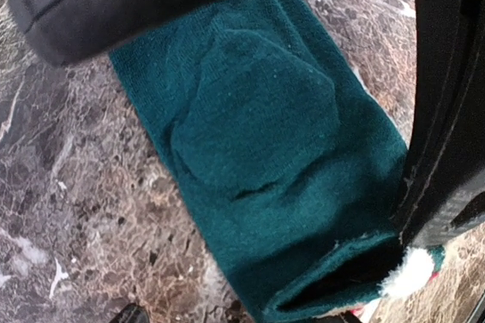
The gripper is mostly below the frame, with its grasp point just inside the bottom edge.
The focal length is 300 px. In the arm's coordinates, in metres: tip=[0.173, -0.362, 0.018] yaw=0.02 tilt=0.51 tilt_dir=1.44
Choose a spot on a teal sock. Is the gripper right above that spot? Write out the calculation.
Teal sock: at (284, 158)
Going straight down, the gripper lands at: (230, 304)
Error right in the image ~ 0.016 m
Error up in the image ~ 0.052 m
Image right, in the arm's axes = (cos(yaw), sin(yaw)) = (cos(0.02), sin(0.02)) = (1.000, 0.020)
Image up, in the arm's axes = (-sin(yaw), cos(yaw)) = (-0.020, 1.000)
Move = error right * image right + error up * image up = 0.016 * (1.000, 0.020) + 0.052 * (-0.020, 1.000) = (0.015, 0.052) m
New position = tip + move = (0.173, -0.362) + (0.015, 0.052) = (0.188, -0.310) m
Distance to move = sqrt(0.015**2 + 0.052**2) = 0.054 m
Lined up (within 0.02 m)? 0.054 >= 0.02, so no
